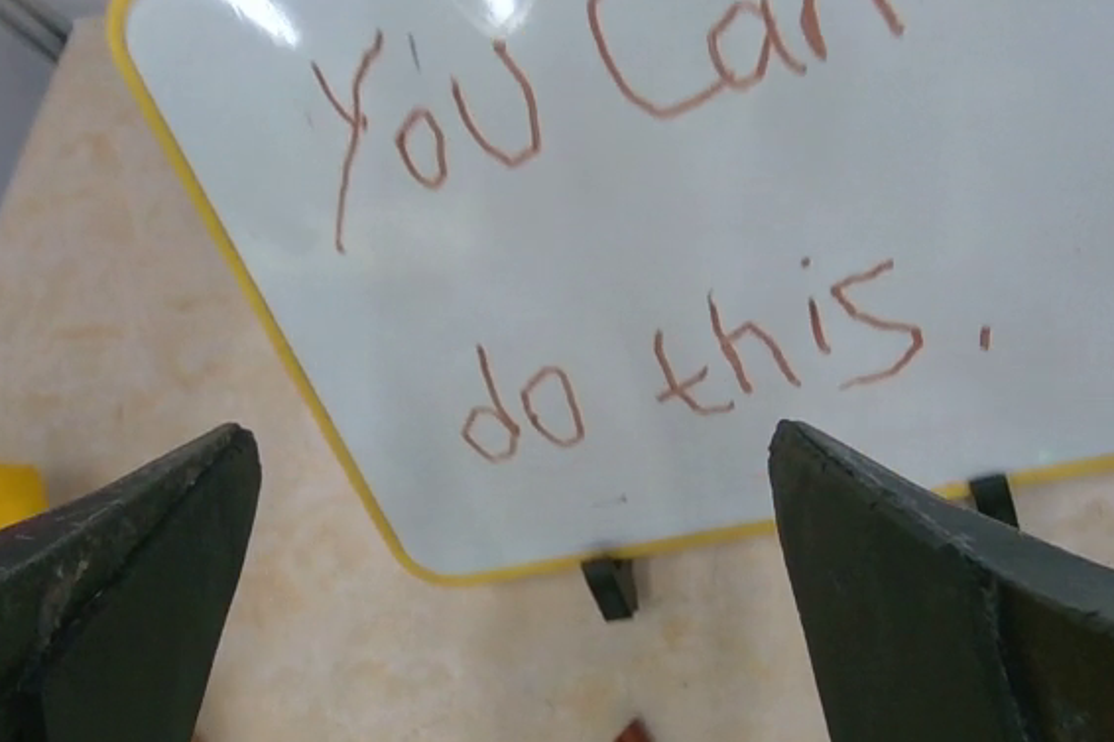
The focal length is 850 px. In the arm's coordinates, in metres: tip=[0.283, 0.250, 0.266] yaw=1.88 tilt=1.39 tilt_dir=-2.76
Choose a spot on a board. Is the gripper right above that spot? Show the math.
Board: pixel (691, 142)
Spot straight below the gripper: (758, 645)
Error right in the picture ≈ 0.022 m, ignoring height (the point only appears left of the landing spot because of the viewpoint)
Error up in the picture ≈ 0.132 m
Picture right, in the arm's axes = (cos(yaw), sin(yaw)) = (cos(1.88), sin(1.88)) = (-0.304, 0.953)
Picture up, in the arm's axes = (-sin(yaw), cos(yaw)) = (-0.953, -0.304)
Move = error right * picture right + error up * picture up = 0.022 * (-0.304, 0.953) + 0.132 * (-0.953, -0.304) = (-0.132, -0.019) m
Goal = tip + move = (0.283, 0.250) + (-0.132, -0.019) = (0.151, 0.231) m
Length of the move = sqrt((-0.132)^2 + (-0.019)^2) = 0.133 m
Lined up (within 0.02 m)? 0.133 >= 0.02, so no
